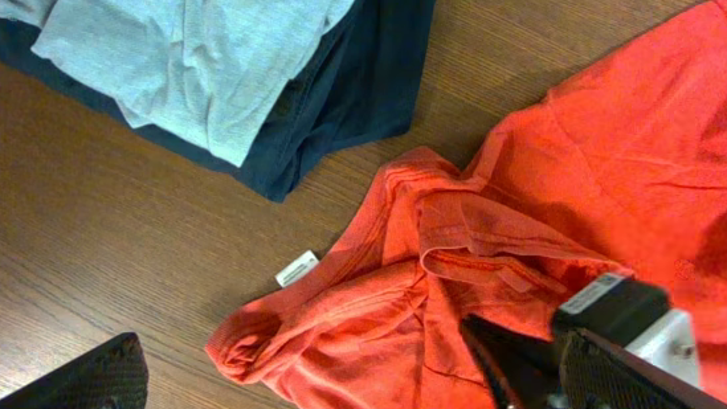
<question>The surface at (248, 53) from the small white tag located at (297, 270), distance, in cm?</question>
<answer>About 15.3 cm, straight-line.</answer>
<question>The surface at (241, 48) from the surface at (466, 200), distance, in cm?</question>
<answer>About 16.3 cm, straight-line.</answer>
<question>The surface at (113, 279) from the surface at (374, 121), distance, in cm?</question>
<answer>About 22.7 cm, straight-line.</answer>
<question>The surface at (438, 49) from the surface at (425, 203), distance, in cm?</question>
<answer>About 11.2 cm, straight-line.</answer>
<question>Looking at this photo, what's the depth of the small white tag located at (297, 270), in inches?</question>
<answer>I'd estimate 12.4 in.</answer>
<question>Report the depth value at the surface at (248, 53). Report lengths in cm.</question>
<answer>It's 23.9 cm away.</answer>
